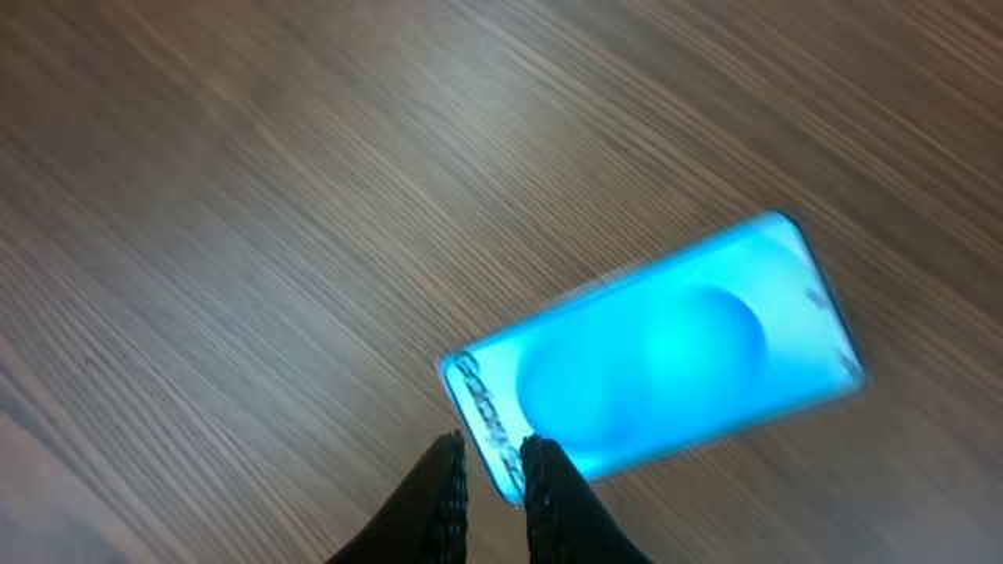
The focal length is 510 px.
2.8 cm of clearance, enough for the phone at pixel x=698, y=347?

no

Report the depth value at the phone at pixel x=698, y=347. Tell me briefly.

Close to 19.1 cm.

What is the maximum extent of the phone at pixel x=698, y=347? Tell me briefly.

Best guess, 14.7 cm.

